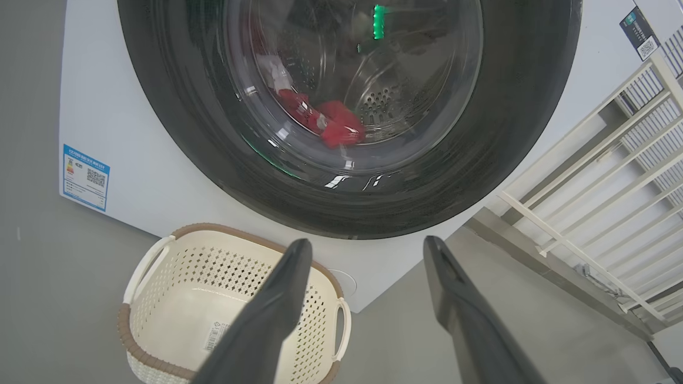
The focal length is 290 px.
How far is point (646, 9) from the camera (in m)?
0.291
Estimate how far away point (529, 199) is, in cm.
149.8
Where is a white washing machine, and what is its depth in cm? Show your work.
Pixel: (424, 73)
Opposite edges: (59, 151), (545, 151)
Size in pixels = 545 - 59 = 486 px
True size ~ 69.5 cm
Distance = focal length * true size / size in pixels = 290 * 69.5 / 486 = 41.5 cm
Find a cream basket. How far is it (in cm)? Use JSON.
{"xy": [202, 271], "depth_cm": 50.0}
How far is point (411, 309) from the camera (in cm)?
87.3
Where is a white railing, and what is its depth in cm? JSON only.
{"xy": [630, 236], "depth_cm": 157.9}
